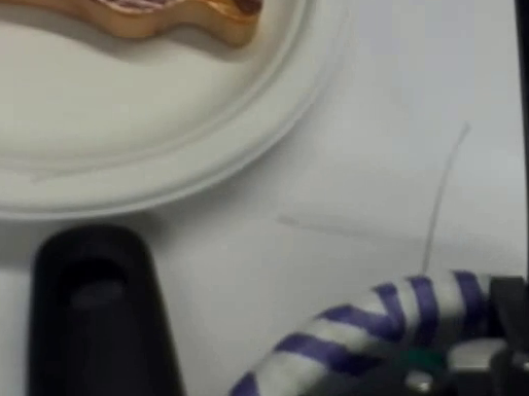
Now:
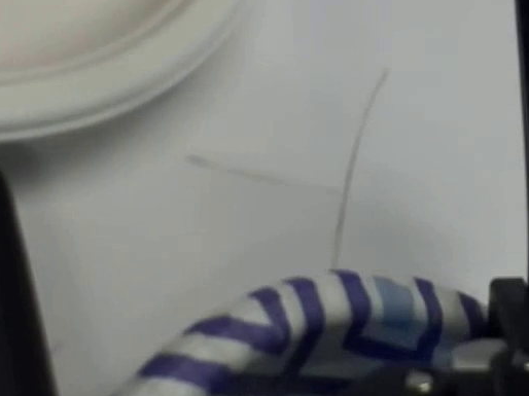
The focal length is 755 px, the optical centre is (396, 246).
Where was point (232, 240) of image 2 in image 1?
[319, 291]
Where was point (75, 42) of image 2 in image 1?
[179, 123]
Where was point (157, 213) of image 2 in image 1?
[251, 269]
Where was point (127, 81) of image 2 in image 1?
[218, 155]
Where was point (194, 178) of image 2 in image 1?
[284, 236]
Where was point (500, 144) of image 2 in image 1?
out of view
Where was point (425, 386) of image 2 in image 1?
on the gripper
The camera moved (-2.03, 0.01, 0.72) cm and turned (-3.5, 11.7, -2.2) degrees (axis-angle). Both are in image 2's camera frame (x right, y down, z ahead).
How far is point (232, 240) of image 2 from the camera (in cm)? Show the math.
In image 1: (319, 291)
Lens distortion: small
Corrected for the turn = (319, 291) rotated by (3.5, -11.7, 2.2) degrees = (157, 239)
Parallax in x = 157 - 232 = -75 px
Pixels from centre = 157 - 396 = -239 px
Depth = (focal length * move right - pixels from centre * move ahead) / parallax = (755 * (-2.03) - (-239) * 0.72) / (-75) = (-1532.65 - (-172.08)) / (-75) = -1360.57 / (-75) = 18.1 cm
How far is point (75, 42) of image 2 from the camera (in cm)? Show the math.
In image 1: (179, 123)
Lens distortion: small
Corrected for the turn = (179, 123) rotated by (3.5, -11.7, 2.2) degrees = (1, 50)
Parallax in x = 1 - 75 = -74 px
Pixels from centre = 1 - 396 = -395 px
Depth = (focal length * move right - pixels from centre * move ahead) / parallax = (755 * (-2.03) - (-395) * 0.72) / (-74) = (-1532.65 - (-284.4)) / (-74) = -1248.25 / (-74) = 16.9 cm
